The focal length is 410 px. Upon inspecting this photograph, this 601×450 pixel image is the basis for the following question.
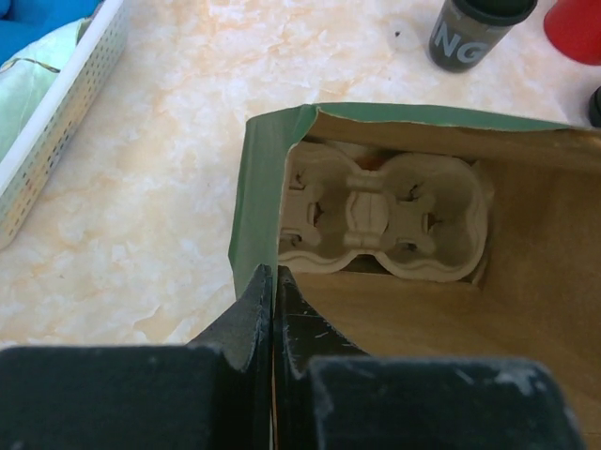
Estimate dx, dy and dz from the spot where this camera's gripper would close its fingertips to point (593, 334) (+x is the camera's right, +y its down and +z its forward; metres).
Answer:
(0.179, 0.044, 0.095)

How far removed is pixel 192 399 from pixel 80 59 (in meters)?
0.372

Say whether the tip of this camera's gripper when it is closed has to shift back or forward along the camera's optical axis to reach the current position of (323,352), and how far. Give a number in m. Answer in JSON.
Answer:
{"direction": "back", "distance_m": 0.071}

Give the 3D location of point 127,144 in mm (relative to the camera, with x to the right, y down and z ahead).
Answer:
(-181, -84, 412)

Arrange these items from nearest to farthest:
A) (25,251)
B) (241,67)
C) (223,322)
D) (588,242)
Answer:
(223,322) → (588,242) → (25,251) → (241,67)

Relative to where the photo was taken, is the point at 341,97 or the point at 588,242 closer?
the point at 588,242

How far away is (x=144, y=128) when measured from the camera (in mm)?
421

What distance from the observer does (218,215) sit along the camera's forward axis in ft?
1.302

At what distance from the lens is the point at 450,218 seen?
32.2 centimetres

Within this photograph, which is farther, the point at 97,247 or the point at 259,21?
the point at 259,21

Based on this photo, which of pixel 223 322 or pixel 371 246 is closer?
pixel 223 322

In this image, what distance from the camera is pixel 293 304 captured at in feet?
0.351

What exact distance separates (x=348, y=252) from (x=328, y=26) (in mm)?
323

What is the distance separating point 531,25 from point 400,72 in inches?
8.17

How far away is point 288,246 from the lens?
317 millimetres

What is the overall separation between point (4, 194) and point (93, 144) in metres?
0.124

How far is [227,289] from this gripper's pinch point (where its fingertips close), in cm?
23.4

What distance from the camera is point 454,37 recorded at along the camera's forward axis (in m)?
0.449

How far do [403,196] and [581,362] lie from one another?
0.153m

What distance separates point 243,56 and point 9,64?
0.798 ft

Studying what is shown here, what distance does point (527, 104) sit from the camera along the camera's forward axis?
19.56 inches

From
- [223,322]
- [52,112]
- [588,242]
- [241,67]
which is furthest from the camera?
[241,67]

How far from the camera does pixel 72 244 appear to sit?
368 millimetres

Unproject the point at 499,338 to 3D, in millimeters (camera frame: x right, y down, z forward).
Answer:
(128, 74, 270)

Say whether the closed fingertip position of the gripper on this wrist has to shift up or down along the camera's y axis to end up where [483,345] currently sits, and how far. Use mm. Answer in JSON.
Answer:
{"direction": "down", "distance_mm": 57}

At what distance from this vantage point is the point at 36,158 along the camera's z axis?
1.081 ft

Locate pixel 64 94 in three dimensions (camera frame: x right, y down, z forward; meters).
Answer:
(-0.189, -0.105, 0.310)
